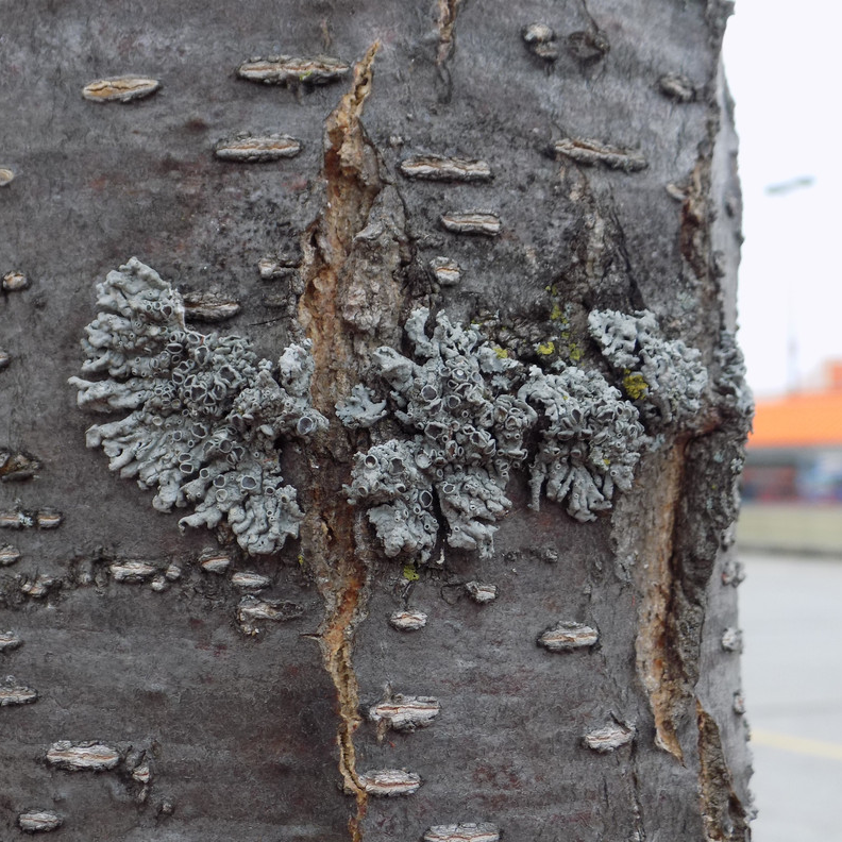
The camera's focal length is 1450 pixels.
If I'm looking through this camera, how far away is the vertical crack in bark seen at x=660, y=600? 16.0cm.
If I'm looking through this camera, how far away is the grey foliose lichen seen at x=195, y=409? 14.6cm.
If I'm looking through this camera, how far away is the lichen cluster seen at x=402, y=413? 14.8cm.
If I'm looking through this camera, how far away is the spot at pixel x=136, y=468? 14.7cm.
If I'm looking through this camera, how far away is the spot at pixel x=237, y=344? 14.7cm.
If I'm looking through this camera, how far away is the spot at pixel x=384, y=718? 14.7cm.
